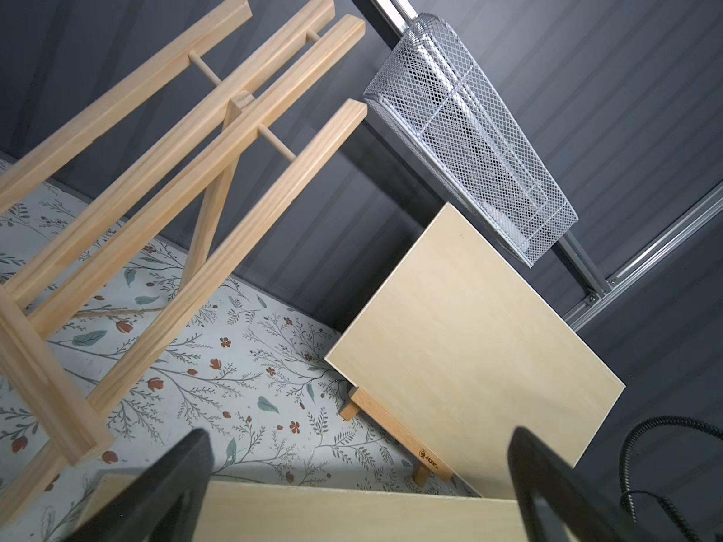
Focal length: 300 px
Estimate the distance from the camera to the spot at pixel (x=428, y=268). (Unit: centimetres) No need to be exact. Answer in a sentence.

It's roughly 47 centimetres from the lens.

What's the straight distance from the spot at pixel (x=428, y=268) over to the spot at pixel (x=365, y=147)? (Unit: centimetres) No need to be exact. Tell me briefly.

Somewhere around 22 centimetres.

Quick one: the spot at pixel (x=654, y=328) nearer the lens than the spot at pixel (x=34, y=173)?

No.

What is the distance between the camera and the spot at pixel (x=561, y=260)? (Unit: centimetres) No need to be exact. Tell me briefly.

72 centimetres.

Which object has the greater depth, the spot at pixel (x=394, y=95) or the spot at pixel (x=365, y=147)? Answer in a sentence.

That would be the spot at pixel (x=365, y=147).

